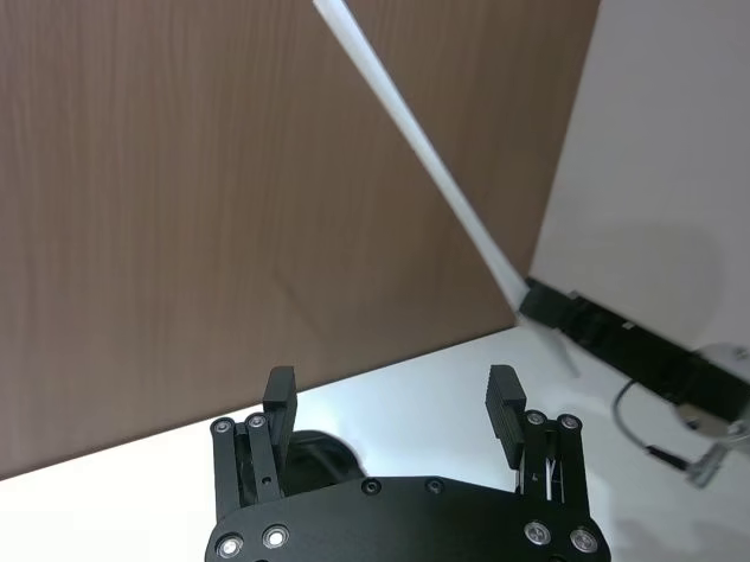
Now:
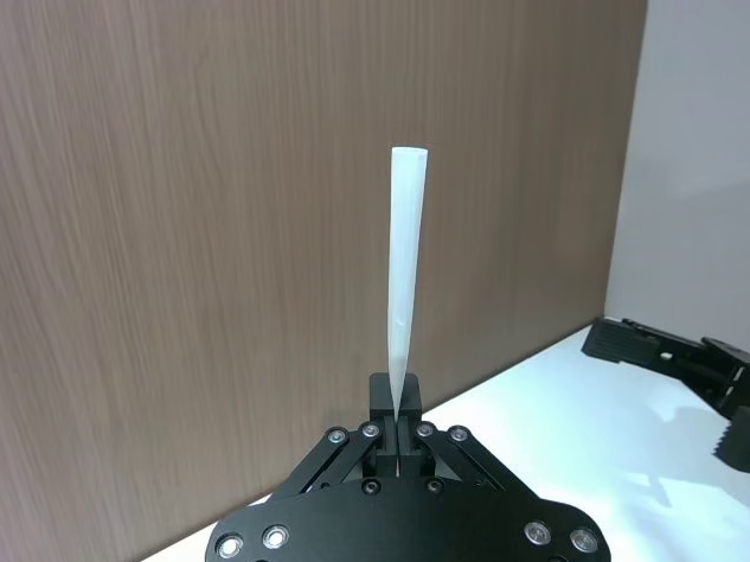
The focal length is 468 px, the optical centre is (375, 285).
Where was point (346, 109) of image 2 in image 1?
[308, 72]
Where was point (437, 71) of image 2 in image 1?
[396, 60]
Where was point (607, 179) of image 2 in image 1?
[534, 198]
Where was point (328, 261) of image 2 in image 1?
[269, 211]
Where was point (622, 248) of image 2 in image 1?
[539, 264]
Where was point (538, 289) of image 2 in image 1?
[460, 286]
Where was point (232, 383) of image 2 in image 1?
[157, 309]
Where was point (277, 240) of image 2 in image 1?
[224, 178]
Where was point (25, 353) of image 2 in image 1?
out of view
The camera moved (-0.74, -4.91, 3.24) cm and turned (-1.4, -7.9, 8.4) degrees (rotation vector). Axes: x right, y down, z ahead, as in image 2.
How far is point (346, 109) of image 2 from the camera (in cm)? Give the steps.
Same point in image 1: (308, 72)
Lens distortion: small
Corrected for the turn = (308, 72) rotated by (1.4, 7.9, -8.4) degrees = (341, 69)
Parallax in y = 69 - 109 = -40 px
Pixels from centre = 69 - 285 = -216 px
Depth = (focal length × move down - pixels from centre × move ahead) / parallax = (468 × (-4.91) - (-216) × 3.24) / (-40) = (-2297.88 - (-699.84)) / (-40) = -1598.04 / (-40) = 40.0 cm
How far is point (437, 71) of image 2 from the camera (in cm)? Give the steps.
Same point in image 1: (396, 60)
Lens distortion: small
Corrected for the turn = (396, 60) rotated by (1.4, 7.9, -8.4) degrees = (427, 38)
Parallax in y = 38 - 71 = -33 px
Pixels from centre = 38 - 285 = -247 px
Depth = (focal length × move down - pixels from centre × move ahead) / parallax = (468 × (-4.91) - (-247) × 3.24) / (-33) = (-2297.88 - (-800.28)) / (-33) = -1497.6 / (-33) = 45.4 cm
